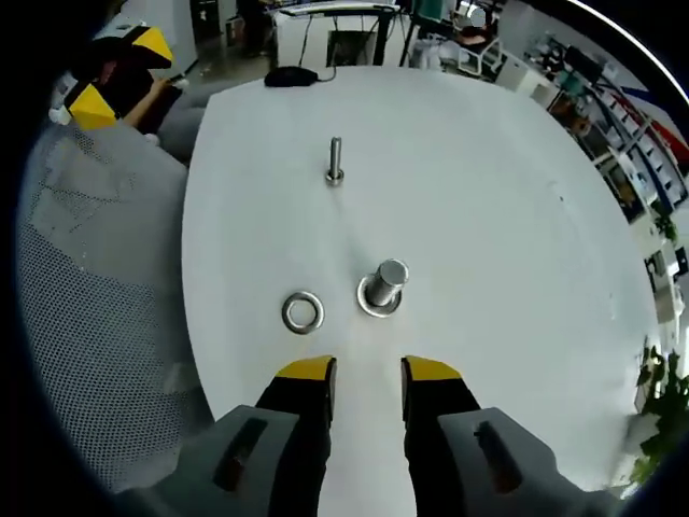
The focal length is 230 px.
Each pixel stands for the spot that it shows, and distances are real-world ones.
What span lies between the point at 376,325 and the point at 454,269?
0.313 feet

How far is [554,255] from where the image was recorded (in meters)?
0.238

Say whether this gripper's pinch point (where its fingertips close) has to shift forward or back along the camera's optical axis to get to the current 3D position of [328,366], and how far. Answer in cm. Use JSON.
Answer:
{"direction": "back", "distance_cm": 3.5}

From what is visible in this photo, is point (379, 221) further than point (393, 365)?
Yes

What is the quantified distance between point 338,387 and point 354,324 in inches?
2.12

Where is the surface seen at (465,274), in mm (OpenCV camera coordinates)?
(104, 17, 210)

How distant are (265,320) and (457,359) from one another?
6.67 inches

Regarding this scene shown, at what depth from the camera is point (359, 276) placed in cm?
19.8

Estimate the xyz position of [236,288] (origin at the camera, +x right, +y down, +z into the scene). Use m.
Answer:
(-0.112, 0.027, 0.181)

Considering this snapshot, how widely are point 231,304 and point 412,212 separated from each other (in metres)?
0.199

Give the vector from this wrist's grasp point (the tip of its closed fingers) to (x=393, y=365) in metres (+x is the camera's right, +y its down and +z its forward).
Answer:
(0.015, 0.033, 0.042)

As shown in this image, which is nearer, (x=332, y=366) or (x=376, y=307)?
(x=332, y=366)

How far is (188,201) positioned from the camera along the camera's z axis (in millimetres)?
212

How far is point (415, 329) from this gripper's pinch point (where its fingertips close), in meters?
0.066

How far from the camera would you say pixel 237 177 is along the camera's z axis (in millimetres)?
231

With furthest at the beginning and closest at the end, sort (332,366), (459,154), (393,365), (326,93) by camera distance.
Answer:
1. (326,93)
2. (459,154)
3. (393,365)
4. (332,366)

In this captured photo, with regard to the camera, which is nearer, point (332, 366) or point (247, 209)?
point (332, 366)

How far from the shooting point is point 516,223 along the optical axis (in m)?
0.248

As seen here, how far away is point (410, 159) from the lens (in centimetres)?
26.8

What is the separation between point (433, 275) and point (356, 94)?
0.346m

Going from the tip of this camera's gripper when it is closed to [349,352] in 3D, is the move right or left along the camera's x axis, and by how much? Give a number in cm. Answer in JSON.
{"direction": "left", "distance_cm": 2.1}

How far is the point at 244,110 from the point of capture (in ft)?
0.968

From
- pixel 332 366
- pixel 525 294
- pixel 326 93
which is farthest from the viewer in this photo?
pixel 326 93

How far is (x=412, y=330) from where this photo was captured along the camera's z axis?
183 millimetres

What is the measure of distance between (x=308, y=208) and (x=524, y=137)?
0.515 m

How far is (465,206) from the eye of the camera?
9.71 inches

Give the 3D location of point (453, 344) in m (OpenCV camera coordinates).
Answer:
(0.082, 0.077, 0.181)
